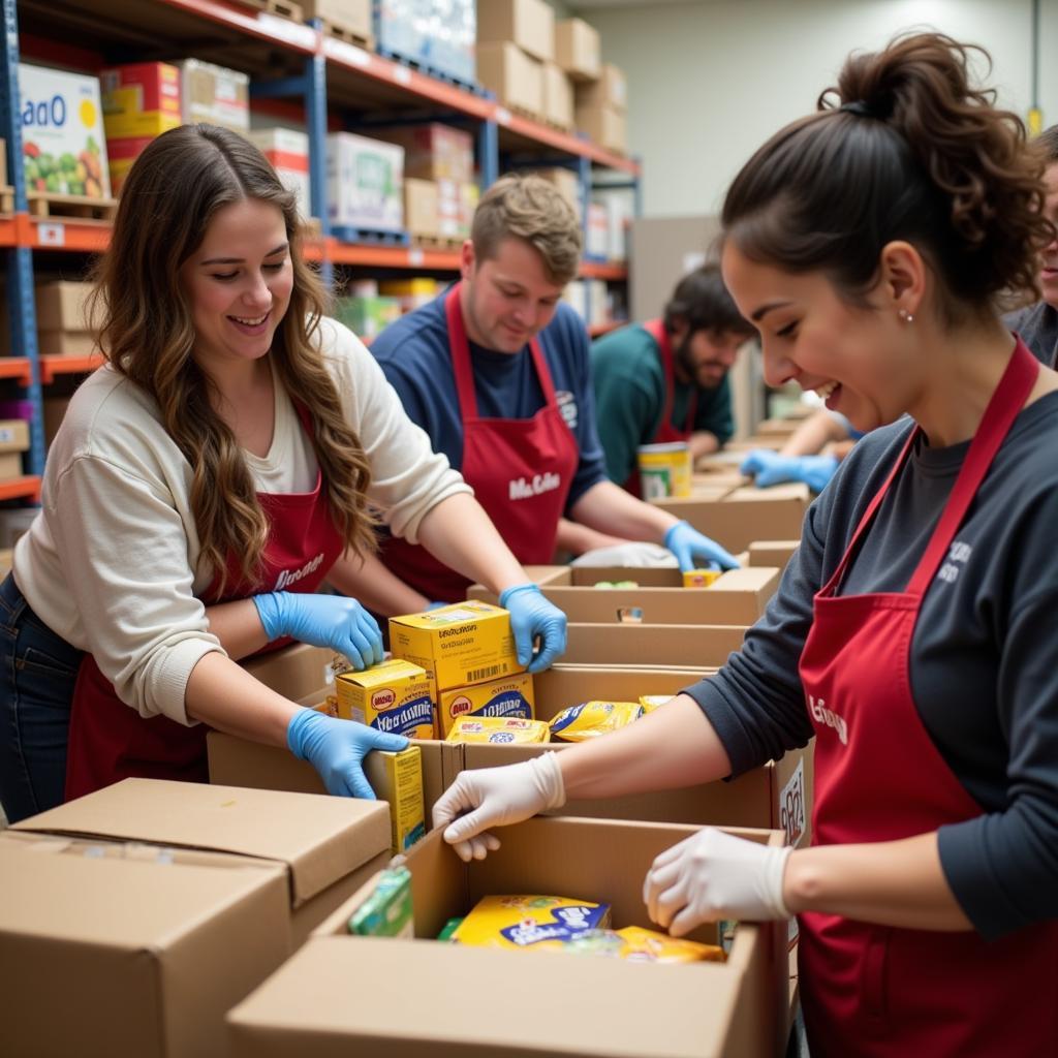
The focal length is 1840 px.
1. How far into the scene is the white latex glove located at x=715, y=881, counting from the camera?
Approximately 1.87 m.
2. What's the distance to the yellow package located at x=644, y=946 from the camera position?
Approximately 1.95 m.
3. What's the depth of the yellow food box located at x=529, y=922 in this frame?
Approximately 2.03 m.
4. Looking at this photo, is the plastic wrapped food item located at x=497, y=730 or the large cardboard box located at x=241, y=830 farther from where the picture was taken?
The plastic wrapped food item.
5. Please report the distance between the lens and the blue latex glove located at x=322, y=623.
Approximately 2.47 m.
